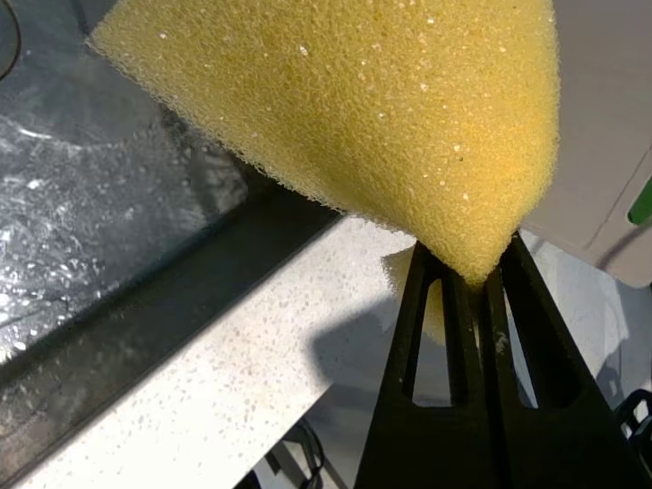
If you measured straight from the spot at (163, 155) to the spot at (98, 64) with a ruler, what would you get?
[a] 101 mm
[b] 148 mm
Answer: [a] 101 mm
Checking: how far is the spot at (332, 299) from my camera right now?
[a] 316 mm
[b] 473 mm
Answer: [b] 473 mm
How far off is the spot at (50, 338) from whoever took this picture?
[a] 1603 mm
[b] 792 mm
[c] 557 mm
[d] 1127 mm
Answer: [c] 557 mm
